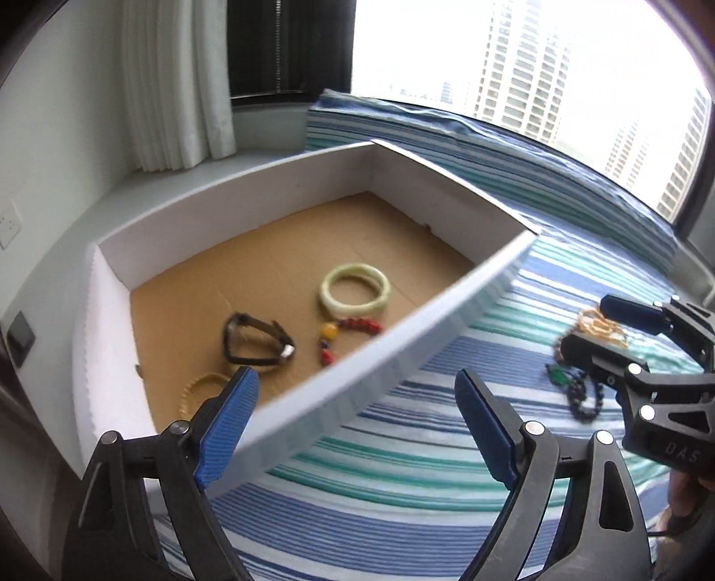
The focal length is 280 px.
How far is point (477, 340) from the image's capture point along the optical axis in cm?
28.3

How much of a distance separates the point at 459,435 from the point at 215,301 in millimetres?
292

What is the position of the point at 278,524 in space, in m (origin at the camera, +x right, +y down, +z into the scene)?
(-0.061, 0.180, 0.155)

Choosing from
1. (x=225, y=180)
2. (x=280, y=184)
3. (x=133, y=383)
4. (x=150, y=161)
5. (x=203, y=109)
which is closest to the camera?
(x=133, y=383)

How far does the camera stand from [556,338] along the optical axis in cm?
28.8

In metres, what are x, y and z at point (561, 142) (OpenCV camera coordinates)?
(0.582, -0.433, 0.523)

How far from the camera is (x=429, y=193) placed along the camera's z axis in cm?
37.2

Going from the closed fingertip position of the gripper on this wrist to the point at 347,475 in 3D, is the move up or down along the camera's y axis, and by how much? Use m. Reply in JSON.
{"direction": "down", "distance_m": 0.111}

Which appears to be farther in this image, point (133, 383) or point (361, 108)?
point (361, 108)

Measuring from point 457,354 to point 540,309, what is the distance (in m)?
0.160

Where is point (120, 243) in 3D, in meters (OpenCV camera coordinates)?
(-0.288, -0.064, 0.243)

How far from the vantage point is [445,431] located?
218 mm

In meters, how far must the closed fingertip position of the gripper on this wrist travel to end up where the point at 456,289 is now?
0.109

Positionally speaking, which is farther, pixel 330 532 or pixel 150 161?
pixel 150 161

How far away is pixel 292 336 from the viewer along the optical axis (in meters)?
0.268

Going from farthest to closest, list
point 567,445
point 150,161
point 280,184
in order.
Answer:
1. point 150,161
2. point 280,184
3. point 567,445

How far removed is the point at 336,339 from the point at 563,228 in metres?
0.562

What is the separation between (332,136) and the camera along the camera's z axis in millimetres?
552

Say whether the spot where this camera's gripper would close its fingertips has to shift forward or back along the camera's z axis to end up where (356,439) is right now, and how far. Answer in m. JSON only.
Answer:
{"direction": "forward", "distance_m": 0.081}

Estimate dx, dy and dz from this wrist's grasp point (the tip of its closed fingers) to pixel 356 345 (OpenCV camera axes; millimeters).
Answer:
(2, 14, 136)

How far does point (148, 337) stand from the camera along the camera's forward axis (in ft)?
0.819

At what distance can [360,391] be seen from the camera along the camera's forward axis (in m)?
0.171

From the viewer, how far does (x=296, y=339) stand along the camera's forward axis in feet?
0.873

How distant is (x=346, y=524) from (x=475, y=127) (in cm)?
71.2

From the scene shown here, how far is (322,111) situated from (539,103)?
1.890 ft

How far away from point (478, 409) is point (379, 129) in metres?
0.592

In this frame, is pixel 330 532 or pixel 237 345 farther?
pixel 237 345
